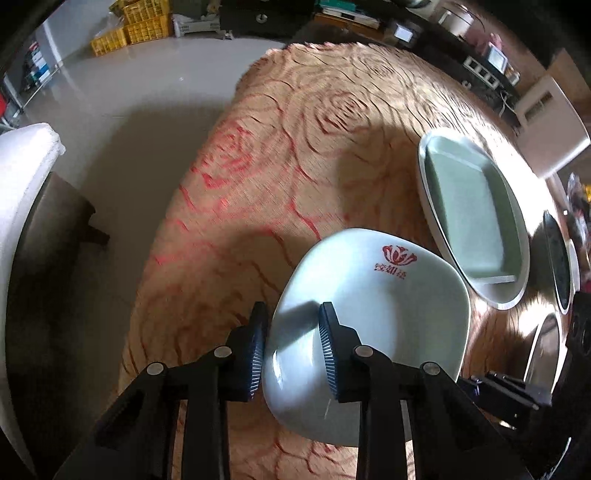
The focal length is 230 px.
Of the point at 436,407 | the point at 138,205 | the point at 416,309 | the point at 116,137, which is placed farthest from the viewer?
the point at 116,137

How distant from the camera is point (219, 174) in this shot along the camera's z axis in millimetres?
148

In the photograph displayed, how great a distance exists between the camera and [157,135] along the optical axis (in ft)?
2.042

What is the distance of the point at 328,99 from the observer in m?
0.186

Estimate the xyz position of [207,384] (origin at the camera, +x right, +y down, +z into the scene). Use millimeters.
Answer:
(-27, 42, 60)

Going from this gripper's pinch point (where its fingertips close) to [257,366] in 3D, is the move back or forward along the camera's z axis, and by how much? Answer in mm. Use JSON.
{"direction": "back", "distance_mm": 50}

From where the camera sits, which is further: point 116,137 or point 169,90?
point 169,90

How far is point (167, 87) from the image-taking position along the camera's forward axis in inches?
27.45

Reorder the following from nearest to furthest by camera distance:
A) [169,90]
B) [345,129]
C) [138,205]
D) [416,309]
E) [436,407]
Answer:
[436,407] < [416,309] < [345,129] < [138,205] < [169,90]

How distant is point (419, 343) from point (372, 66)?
1.113 feet

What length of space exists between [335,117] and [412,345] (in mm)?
195

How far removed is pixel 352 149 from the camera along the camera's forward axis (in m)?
0.171

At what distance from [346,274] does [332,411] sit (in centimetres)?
8.0

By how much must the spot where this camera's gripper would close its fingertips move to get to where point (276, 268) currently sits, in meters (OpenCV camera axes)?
(-0.009, -0.025, 0.007)

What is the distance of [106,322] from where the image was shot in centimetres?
44.4

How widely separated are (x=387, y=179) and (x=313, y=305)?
0.121m

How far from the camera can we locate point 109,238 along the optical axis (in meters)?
0.507

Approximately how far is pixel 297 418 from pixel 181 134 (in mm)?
816

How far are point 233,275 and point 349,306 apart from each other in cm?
7.1

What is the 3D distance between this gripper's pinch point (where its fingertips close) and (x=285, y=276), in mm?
22

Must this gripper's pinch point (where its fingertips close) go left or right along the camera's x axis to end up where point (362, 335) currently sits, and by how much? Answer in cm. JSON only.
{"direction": "right", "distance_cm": 4.2}

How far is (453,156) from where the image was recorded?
0.168 metres

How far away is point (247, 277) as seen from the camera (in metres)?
0.133

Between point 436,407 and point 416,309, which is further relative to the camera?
point 416,309

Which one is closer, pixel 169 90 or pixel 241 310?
pixel 241 310

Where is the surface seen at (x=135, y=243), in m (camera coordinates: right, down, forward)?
(-0.431, -0.025, 0.517)

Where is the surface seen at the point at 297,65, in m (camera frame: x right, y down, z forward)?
(0.006, -0.218, 0.199)
